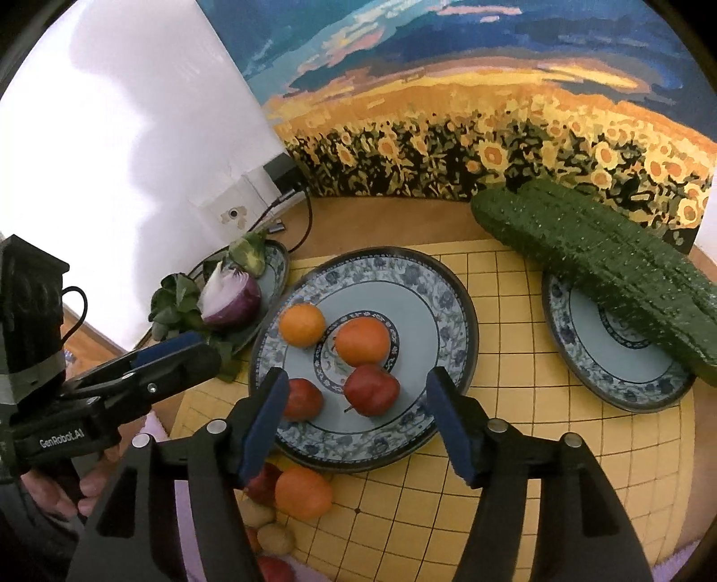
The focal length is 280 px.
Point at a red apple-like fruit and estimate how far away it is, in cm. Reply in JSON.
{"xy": [372, 391], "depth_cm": 14.6}
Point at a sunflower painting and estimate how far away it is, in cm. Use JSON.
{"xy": [447, 100], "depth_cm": 17.6}
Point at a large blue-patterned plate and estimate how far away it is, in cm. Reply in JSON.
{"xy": [402, 288], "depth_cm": 21.2}
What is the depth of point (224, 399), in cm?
22.8
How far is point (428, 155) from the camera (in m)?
0.237
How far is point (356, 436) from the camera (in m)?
0.156
